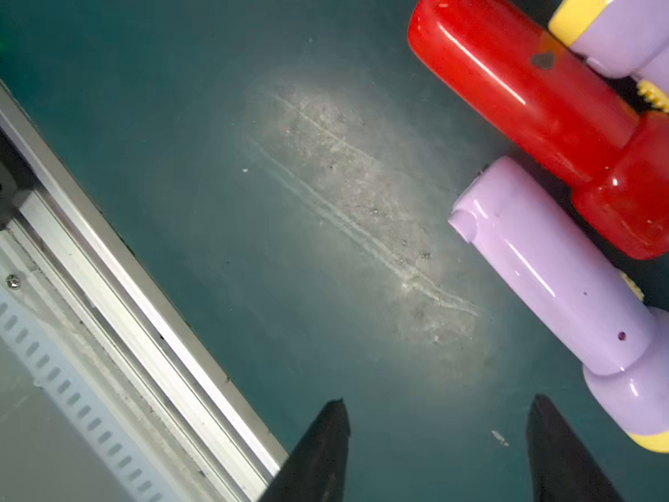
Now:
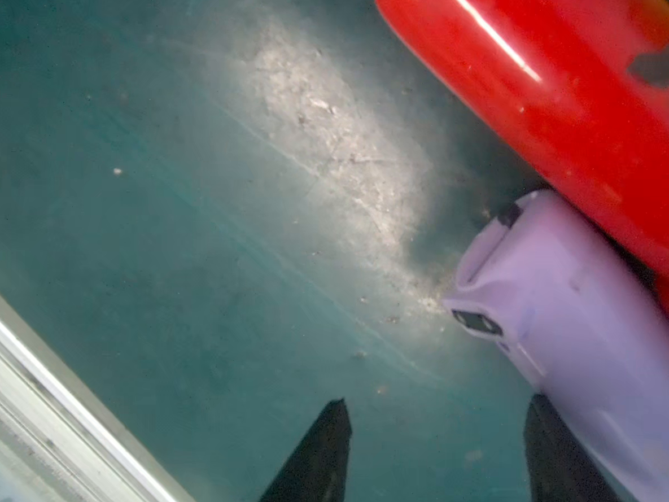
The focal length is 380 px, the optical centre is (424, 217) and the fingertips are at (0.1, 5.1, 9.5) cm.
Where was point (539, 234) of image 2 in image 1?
[492, 175]
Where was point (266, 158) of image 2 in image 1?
[340, 151]
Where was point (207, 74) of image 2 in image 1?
[304, 102]
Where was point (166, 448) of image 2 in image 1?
[258, 392]
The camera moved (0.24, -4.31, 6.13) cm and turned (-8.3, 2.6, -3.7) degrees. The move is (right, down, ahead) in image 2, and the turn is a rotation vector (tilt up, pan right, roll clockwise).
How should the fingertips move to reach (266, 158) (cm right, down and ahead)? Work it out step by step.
In image 1: (340, 151)
Lens distortion: small
Corrected for the turn = (340, 151) rotated by (8.3, -2.6, 3.7) degrees = (325, 85)
Parallax in y = 85 − 158 = -73 px
Pixels from centre = 85 − 217 = -132 px
Depth = (focal length × move down − pixels from centre × move ahead) / parallax = (380 × (-4.31) − (-132) × 6.13) / (-73) = (-1637.8 − (-809.16)) / (-73) = -828.64 / (-73) = 11.4 cm
Right of the camera ≈ -4.7 cm
Down from the camera ≈ -1.6 cm
From the fingertips = (right, down, depth) − fingertips = (-4.7, -1.6, 11.4) − (0.1, 5.1, 9.5) = (-4.8, -6.7, 1.9) cm
Would closing now pinch that exact spot? no
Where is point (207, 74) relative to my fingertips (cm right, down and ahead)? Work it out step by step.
In image 1: (304, 102)
Lens distortion: small
Corrected for the turn = (304, 102) rotated by (8.3, -2.6, 3.7) degrees = (287, 27)
Parallax in x = 287 − 207 = 80 px
Pixels from centre = 287 − 424 = -137 px
Depth = (focal length × move right − pixels from centre × move ahead) / parallax = (380 × 0.24 − (-137) × 6.13) / 80 = (91.2 − (-839.81)) / 80 = 931.01 / 80 = 11.6 cm
Right of the camera ≈ -6.6 cm
Down from the camera ≈ -4.1 cm
From the fingertips = (right, down, depth) − fingertips = (-6.6, -4.1, 11.6) − (0.1, 5.1, 9.5) = (-6.7, -9.2, 2.1) cm
Would closing now pinch that exact spot? no
